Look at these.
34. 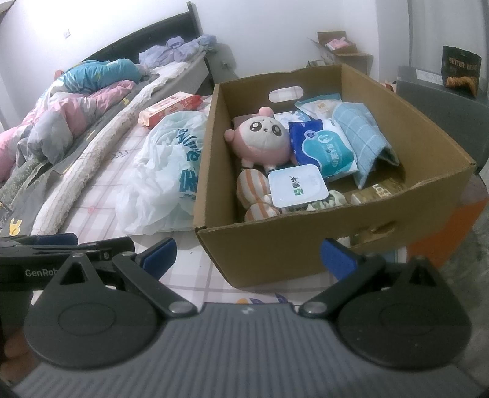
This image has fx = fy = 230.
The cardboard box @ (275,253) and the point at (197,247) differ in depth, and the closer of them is the cardboard box @ (275,253).
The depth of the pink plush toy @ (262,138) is 324 millimetres.
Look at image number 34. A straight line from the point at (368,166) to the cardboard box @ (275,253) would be 189 millimetres long.
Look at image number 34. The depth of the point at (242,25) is 1526 millimetres.
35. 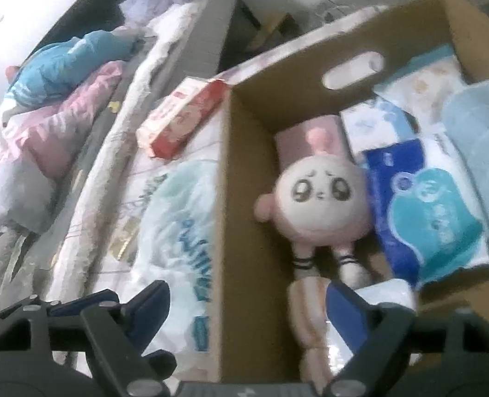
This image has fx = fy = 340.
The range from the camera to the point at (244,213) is 309 millimetres.
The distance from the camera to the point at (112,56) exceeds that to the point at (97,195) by 541 millimetres.
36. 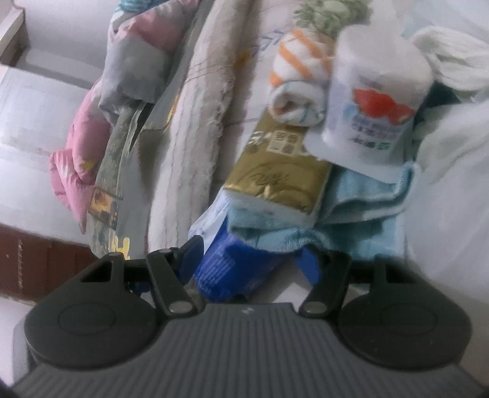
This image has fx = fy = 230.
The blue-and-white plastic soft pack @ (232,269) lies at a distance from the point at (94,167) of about 1004 millimetres.
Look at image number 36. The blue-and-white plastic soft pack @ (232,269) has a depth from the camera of 137 millimetres.
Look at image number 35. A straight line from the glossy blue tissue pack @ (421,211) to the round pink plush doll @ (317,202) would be 89 millimetres long.
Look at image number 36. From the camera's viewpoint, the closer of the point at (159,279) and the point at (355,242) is the point at (159,279).
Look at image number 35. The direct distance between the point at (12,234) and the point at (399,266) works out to 986 millimetres.
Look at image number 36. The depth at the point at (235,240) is 136 millimetres.
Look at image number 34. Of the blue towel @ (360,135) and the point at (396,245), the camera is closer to the point at (396,245).
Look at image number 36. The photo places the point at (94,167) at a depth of 858 millimetres.
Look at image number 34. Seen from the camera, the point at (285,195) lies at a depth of 243 millimetres.
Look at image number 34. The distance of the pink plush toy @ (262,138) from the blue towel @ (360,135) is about 144 millimetres.
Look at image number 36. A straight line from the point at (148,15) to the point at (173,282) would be 776 millimetres long.
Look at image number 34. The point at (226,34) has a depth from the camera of 1594 millimetres.
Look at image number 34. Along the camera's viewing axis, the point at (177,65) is 1210 millimetres out.
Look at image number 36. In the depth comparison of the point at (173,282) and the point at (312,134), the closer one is the point at (173,282).
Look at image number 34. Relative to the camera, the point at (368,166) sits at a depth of 275 millimetres.
